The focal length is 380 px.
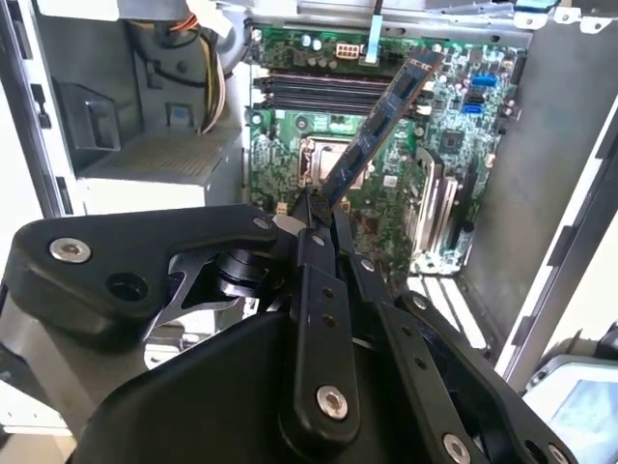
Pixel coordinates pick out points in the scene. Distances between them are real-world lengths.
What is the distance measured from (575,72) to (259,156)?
0.882 ft

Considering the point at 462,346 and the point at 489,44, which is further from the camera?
the point at 489,44

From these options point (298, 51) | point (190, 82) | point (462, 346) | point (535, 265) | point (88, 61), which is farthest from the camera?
point (190, 82)

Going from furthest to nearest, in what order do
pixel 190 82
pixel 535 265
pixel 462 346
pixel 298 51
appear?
1. pixel 190 82
2. pixel 298 51
3. pixel 535 265
4. pixel 462 346

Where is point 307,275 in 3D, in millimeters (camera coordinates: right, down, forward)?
(0, 11, 93)

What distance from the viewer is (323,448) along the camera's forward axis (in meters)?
0.058

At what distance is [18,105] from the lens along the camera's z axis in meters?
0.210

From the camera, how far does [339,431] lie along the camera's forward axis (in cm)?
5.9

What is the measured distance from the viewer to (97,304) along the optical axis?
62 mm

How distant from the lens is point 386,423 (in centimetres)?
7.1

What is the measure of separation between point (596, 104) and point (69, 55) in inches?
13.29

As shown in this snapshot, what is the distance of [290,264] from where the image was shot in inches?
4.29

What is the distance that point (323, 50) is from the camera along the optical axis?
1.093 ft

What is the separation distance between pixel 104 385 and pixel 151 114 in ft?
1.194

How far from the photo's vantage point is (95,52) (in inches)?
10.48

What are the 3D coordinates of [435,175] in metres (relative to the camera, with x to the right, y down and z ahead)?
(0.107, -0.046, 0.318)

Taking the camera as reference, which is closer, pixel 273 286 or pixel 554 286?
pixel 273 286

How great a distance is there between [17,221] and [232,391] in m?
0.246

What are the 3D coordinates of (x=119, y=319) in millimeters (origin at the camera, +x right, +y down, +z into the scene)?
(-31, 15, 62)

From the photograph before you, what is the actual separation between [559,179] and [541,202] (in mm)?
27

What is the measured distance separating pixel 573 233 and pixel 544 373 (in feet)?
1.196

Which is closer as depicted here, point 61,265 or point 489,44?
point 61,265

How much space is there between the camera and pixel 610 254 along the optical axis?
446mm
